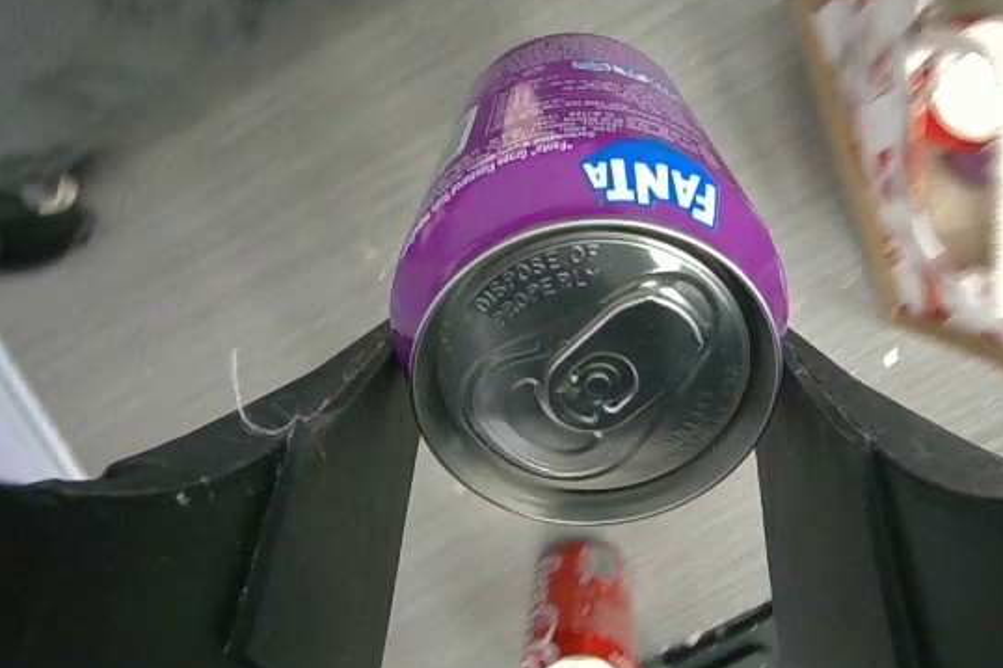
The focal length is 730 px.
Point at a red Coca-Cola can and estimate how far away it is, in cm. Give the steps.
Position in the image: (579, 620)
Edges: (529, 614), (631, 614)
Size in pixels = 631 - 529 = 102 px
Real size ~ 5.9 cm
Depth = focal length * real size / size in pixels = 730 * 5.9 / 102 = 42.2 cm
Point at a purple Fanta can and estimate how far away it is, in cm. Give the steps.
Position in the image: (590, 298)
Edges: (419, 215), (779, 366)
Size in pixels = sqrt((779 - 419)**2 + (366 - 215)**2) = 390 px
Real size ~ 6.2 cm
Depth = focal length * real size / size in pixels = 730 * 6.2 / 390 = 11.6 cm
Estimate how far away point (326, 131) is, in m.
0.457
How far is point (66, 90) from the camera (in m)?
0.291
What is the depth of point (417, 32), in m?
0.451
